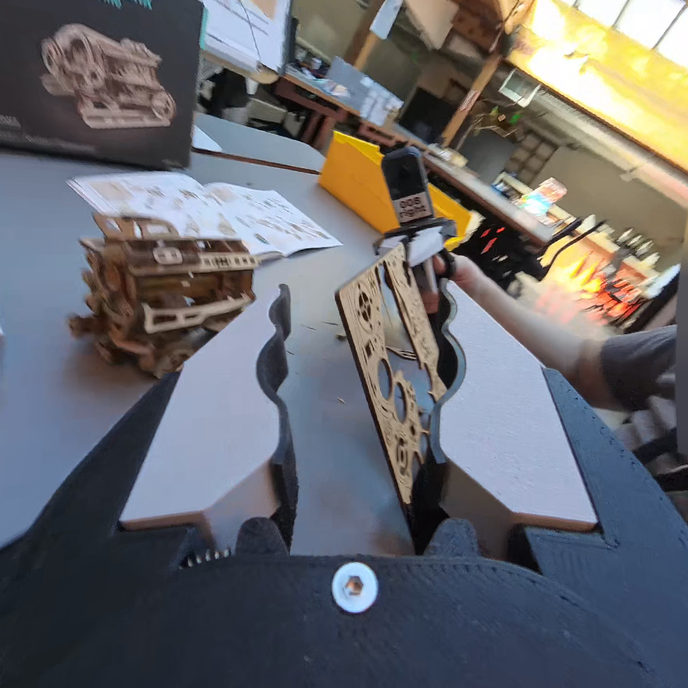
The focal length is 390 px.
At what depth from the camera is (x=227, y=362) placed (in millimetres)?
97

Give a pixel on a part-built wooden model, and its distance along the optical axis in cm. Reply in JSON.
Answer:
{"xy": [160, 292], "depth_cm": 22.5}

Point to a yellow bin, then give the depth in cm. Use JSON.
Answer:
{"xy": [354, 178], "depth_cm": 71.2}

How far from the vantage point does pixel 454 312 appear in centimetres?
11.1

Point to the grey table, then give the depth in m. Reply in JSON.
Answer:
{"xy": [31, 406], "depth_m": 0.203}

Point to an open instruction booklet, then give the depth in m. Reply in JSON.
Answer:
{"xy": [215, 207], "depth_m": 0.421}

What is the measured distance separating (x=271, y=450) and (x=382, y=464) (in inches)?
9.05

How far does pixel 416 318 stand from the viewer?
0.297m

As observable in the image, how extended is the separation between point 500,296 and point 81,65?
48.7 centimetres

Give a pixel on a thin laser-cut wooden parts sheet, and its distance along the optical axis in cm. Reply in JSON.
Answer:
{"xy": [384, 357], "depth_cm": 23.3}

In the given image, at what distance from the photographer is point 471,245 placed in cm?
260.9

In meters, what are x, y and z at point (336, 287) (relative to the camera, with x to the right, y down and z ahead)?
(-0.006, -0.069, 0.465)

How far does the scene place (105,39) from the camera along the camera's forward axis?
1.120 ft

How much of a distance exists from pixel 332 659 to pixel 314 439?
23.2 centimetres

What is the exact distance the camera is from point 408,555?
0.804 feet

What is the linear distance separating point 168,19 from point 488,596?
0.513 m

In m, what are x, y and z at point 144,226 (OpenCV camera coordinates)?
(-0.108, -0.065, 0.215)

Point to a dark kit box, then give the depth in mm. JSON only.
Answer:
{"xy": [71, 59], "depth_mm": 332}

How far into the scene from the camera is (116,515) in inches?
2.65

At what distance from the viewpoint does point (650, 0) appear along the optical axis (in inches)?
174.52
